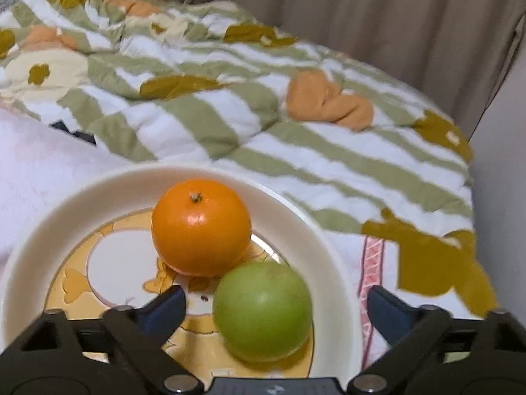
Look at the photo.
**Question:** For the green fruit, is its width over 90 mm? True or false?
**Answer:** False

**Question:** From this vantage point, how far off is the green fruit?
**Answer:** ~145 mm

